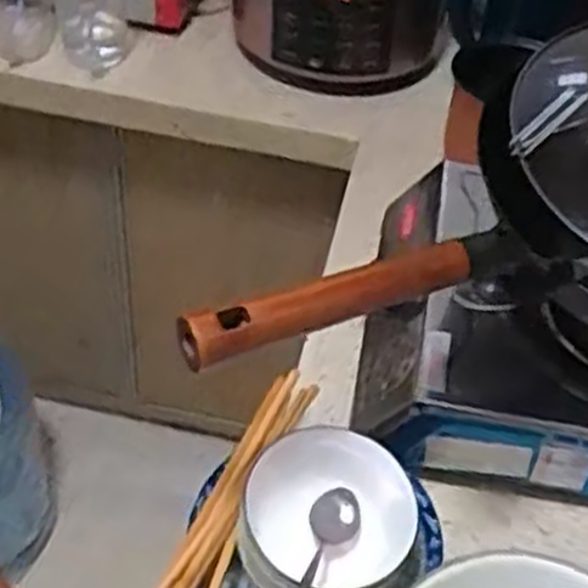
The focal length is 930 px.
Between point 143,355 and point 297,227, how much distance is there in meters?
0.418

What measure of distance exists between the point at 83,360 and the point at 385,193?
0.699 meters

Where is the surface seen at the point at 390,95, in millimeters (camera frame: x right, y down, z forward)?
(115, -237, 1093)

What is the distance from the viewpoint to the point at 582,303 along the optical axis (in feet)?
1.988

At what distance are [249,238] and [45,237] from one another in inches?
14.24

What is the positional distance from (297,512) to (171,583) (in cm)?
9.6

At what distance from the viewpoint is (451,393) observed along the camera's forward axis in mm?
694

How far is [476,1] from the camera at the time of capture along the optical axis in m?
1.093

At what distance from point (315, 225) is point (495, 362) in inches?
21.25

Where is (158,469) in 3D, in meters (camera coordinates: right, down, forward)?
(-0.235, 0.305, 1.673)

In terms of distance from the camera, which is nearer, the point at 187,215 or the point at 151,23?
the point at 151,23

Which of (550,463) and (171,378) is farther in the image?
(171,378)

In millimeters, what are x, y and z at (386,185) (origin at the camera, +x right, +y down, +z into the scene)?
(109, -128, 1085)

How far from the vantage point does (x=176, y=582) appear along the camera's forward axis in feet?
2.053

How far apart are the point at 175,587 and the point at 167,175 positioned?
78.8 centimetres

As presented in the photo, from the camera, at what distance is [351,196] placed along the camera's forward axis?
1.129 m

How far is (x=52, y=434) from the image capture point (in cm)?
172.3

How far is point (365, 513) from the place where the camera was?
2.169ft

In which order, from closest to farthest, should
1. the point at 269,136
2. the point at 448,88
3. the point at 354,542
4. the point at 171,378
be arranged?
the point at 354,542, the point at 448,88, the point at 269,136, the point at 171,378

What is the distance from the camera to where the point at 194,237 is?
136.3 cm

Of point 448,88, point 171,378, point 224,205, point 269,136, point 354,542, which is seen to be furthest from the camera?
point 171,378

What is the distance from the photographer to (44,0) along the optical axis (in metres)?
1.211
